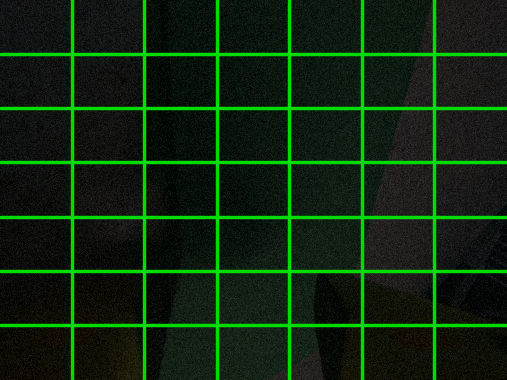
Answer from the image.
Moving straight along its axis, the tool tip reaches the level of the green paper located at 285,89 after one inch.
